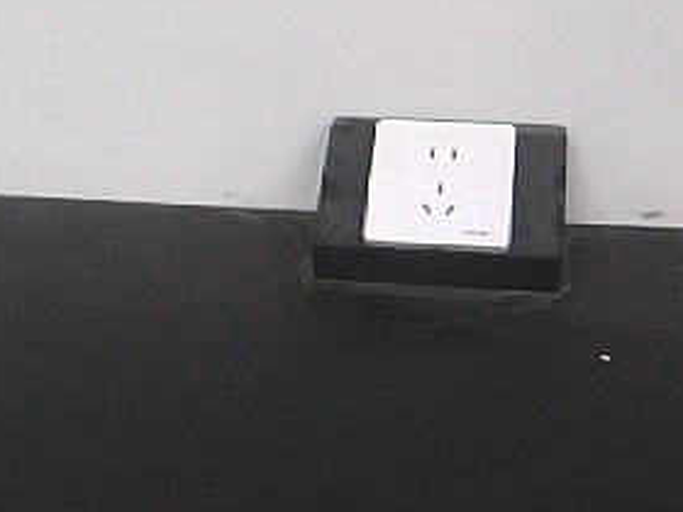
Along the camera's viewing axis, the spot at (220, 88) is 76 cm out.
Measured from the camera, the spot at (435, 340) is 66 cm away.
The depth of the spot at (308, 149) is 77 cm.
From the spot at (220, 88) to the spot at (650, 471) it is 37 cm.
The spot at (176, 510) lies at roughly 54 cm from the camera.
In this photo, of the spot at (501, 196) and the spot at (650, 471), the one closer to the camera is the spot at (650, 471).
Relative to the camera, the spot at (276, 196) sits at a depth of 79 cm.
